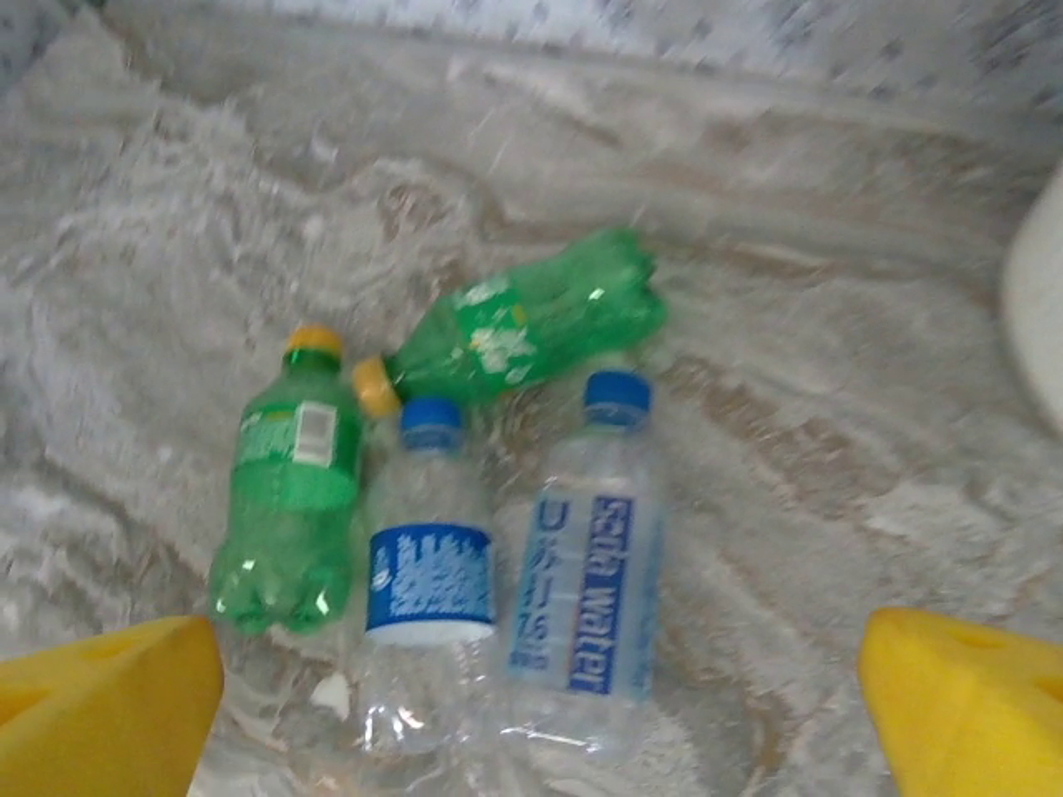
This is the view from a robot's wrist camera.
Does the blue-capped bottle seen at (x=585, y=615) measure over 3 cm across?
yep
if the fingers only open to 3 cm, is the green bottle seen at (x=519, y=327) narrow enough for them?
nope
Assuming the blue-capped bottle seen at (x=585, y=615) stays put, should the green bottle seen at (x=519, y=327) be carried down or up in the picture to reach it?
down
